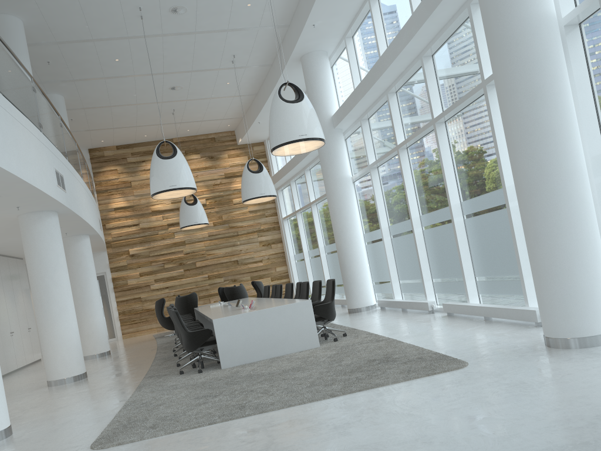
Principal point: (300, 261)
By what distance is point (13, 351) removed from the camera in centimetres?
1348

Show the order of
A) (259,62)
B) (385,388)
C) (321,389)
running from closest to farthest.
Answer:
1. (385,388)
2. (321,389)
3. (259,62)

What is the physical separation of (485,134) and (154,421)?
569 cm

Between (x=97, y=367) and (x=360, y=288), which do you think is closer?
(x=97, y=367)

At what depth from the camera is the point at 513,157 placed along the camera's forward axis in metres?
5.16

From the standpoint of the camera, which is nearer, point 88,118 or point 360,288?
point 360,288

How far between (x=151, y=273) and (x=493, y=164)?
13.7 m

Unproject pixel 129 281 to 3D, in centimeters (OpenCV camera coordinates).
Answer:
(-594, 69, 1808)

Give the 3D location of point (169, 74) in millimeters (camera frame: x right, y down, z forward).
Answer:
(-3320, -4744, 13233)

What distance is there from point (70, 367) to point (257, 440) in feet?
21.4

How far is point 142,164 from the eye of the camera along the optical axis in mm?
18395

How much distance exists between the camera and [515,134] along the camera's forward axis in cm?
508

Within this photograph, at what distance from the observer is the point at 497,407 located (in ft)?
12.0

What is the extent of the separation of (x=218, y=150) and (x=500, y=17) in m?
14.9

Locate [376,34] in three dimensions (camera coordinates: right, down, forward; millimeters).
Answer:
(1452, -4326, 9941)

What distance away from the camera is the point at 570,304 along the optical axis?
489 cm

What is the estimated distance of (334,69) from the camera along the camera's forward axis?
1289 cm

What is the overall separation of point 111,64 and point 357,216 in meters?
6.70

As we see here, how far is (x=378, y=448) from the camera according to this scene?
10.9 feet

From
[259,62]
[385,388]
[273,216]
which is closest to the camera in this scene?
[385,388]

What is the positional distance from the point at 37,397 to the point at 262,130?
12.0 metres

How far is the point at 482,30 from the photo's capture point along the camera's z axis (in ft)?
22.3

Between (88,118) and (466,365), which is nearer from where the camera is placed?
(466,365)
